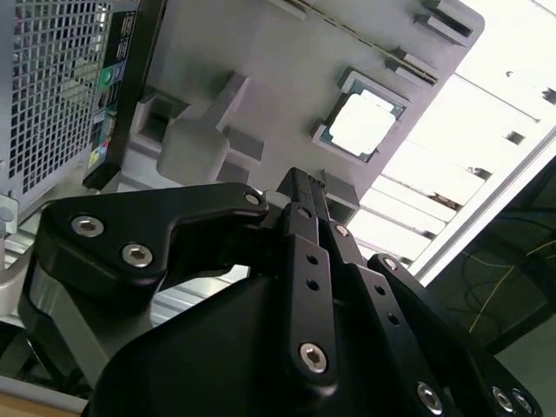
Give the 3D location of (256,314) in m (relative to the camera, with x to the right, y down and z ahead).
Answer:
(-0.005, 0.025, 0.078)

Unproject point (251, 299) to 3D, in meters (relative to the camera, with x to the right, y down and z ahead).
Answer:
(-0.006, 0.022, 0.082)

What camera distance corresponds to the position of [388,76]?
0.272 meters

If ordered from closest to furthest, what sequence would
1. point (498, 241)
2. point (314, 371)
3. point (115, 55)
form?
point (314, 371)
point (115, 55)
point (498, 241)

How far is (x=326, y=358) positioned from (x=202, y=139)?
12.2 centimetres

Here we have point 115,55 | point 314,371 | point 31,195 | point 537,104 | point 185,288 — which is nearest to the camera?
point 314,371

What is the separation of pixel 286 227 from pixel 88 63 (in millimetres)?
180

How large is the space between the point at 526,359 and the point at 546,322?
0.634 feet

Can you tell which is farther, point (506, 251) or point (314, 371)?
point (506, 251)

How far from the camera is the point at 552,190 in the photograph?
3.775ft

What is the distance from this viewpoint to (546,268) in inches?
53.45

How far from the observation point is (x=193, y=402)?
0.181 feet

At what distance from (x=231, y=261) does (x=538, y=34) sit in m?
0.298

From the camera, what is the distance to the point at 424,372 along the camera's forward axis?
7.2 cm

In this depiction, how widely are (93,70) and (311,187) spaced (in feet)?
0.548

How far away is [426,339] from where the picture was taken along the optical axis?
99 millimetres

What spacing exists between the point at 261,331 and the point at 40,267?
0.162ft

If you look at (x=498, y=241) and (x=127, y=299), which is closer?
(x=127, y=299)

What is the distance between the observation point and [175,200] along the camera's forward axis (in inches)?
3.81

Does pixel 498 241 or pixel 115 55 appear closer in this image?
pixel 115 55

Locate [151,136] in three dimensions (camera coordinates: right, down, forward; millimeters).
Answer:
(-99, -55, 271)

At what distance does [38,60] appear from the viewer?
0.161 meters

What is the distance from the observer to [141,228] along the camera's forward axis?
0.266 feet
